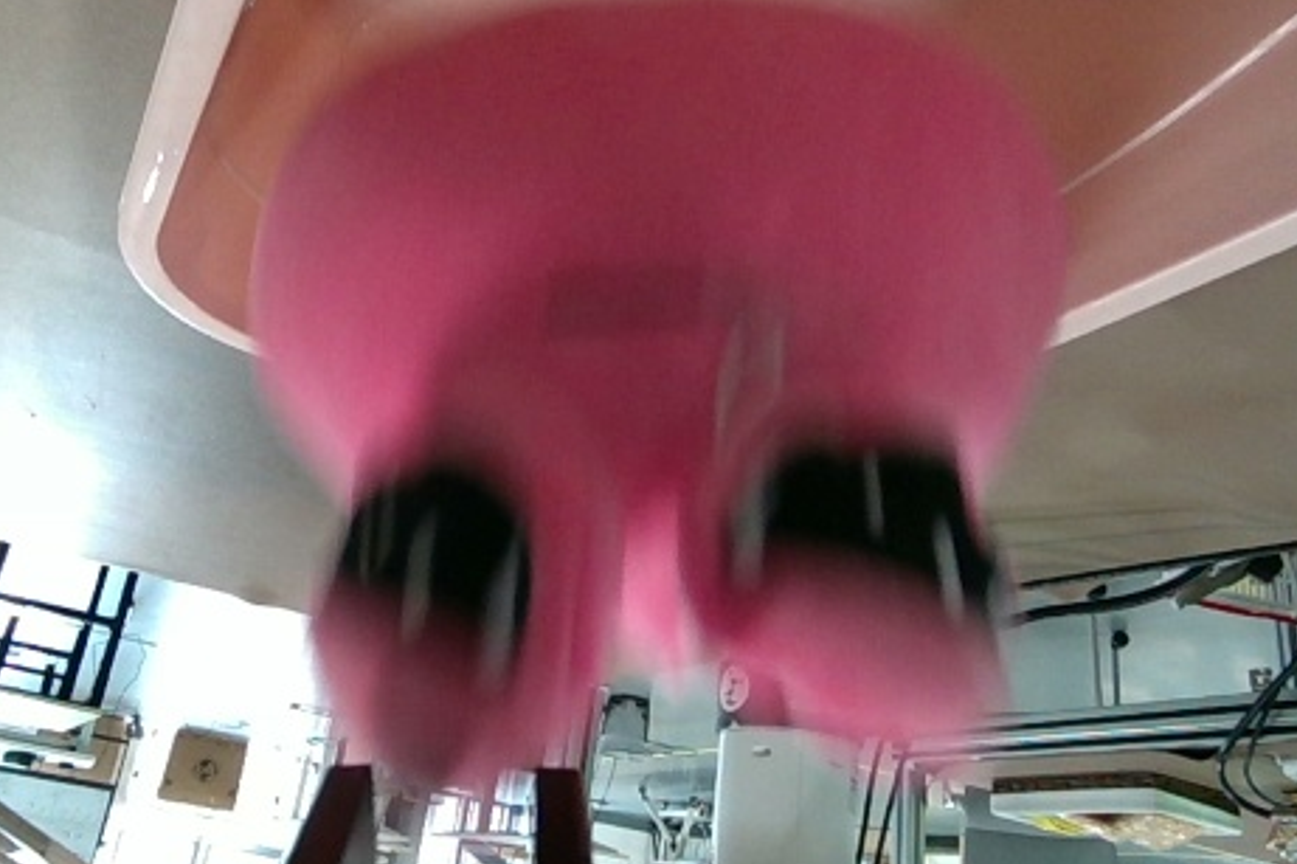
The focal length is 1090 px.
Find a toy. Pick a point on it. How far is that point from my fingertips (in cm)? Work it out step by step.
Where the fingertips would meet: pixel (461, 837), depth: about 16.4 cm
Toy: pixel (654, 302), depth: about 20.9 cm
Ahead = object depth - fingertip depth = 20.9 - 16.4 = 4.5 cm
Right of the fingertips: about 3.4 cm
Down from the fingertips: about -8.6 cm
Total distance = sqrt(ahead^2 + right^2 + down^2) = sqrt(4.5^2 + 3.4^2 + (-8.6)^2) = 10.3 cm
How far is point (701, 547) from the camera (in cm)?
19.7
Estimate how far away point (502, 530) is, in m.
0.18
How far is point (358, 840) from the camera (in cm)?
14.4
